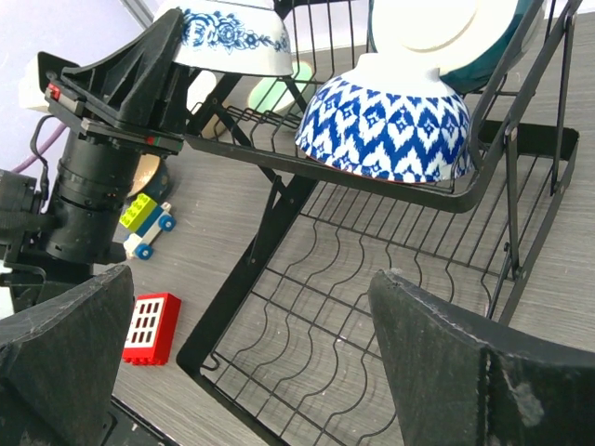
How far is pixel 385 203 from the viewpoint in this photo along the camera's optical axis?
0.516m

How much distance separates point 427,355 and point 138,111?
240 mm

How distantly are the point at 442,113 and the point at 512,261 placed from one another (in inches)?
7.89

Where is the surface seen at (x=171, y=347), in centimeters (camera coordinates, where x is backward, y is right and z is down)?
(-56.2, -18.2, 18.0)

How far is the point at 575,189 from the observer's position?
0.448m

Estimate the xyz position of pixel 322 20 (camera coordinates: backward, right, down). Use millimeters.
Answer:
(-755, 44, -375)

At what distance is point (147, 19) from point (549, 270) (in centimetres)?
92.5

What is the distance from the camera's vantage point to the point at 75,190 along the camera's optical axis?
0.948ft

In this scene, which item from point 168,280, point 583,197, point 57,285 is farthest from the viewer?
point 168,280

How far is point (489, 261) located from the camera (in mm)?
427

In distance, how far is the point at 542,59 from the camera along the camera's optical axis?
10.07 inches

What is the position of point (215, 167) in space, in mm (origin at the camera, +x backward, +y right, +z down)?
(-734, -153, -102)

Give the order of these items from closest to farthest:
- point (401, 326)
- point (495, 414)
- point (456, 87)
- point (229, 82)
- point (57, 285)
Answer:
1. point (495, 414)
2. point (401, 326)
3. point (456, 87)
4. point (57, 285)
5. point (229, 82)

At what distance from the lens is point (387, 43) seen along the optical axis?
0.912ft

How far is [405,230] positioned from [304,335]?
171mm

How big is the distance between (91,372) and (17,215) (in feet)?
0.760

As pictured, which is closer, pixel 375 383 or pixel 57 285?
pixel 57 285

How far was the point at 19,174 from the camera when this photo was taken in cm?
28.8

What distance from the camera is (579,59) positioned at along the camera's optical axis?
1.738 ft

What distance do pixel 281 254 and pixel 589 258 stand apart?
13.05 inches

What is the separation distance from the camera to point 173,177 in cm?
77.5

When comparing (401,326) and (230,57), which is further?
(230,57)
